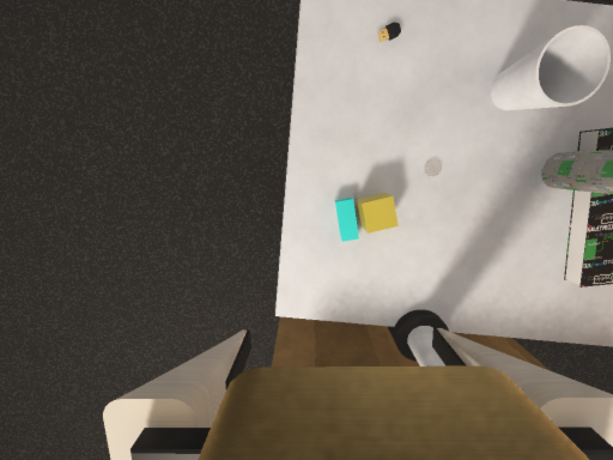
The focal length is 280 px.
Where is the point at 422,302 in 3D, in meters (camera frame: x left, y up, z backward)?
(-0.196, -0.123, -0.475)

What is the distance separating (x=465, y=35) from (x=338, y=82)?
18.1cm

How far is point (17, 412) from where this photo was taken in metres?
1.555

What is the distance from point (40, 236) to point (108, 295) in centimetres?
40.6

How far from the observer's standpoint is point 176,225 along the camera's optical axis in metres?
1.302

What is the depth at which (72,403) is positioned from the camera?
1539 mm

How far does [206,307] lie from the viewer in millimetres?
1399

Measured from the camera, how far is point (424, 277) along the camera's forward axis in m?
0.464

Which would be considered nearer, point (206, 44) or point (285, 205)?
point (285, 205)

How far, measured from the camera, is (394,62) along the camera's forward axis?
1.277ft

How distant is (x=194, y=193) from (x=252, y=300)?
0.579 metres

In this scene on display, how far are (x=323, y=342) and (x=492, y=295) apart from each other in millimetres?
481

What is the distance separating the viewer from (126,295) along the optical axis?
1.386 metres

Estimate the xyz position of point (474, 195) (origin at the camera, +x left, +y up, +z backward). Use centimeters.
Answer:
(-26.0, 5.3, -43.2)

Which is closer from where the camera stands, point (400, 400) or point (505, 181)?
point (400, 400)

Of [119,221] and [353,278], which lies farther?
[119,221]

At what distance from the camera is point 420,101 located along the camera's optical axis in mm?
401
